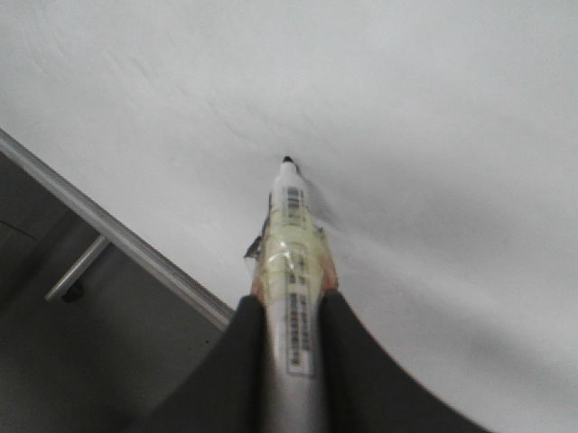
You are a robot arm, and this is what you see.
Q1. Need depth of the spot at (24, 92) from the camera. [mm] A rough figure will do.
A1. Roughly 278 mm

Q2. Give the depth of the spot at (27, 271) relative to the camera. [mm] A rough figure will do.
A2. Roughly 1178 mm

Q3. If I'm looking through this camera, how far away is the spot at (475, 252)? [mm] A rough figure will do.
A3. Roughly 149 mm

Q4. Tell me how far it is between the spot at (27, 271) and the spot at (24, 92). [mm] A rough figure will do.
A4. Roughly 1074 mm

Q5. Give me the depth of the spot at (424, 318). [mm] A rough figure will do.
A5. Roughly 176 mm

